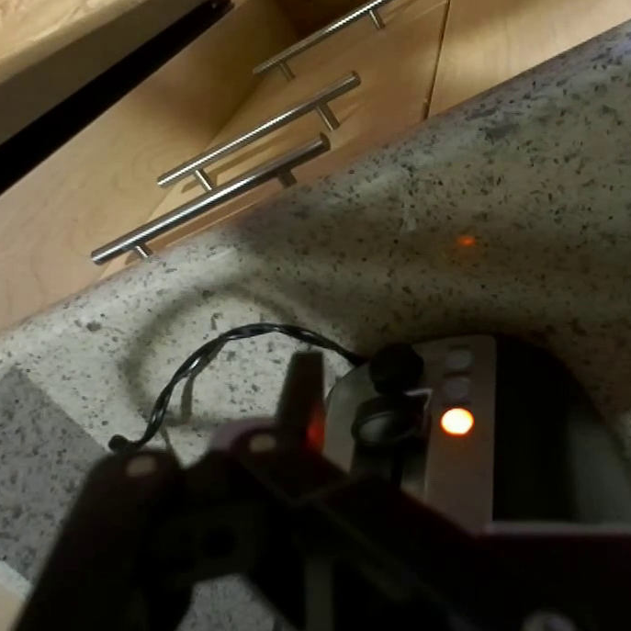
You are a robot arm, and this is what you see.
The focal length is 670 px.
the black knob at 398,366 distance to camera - 0.339 metres
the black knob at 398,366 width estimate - 0.028 metres
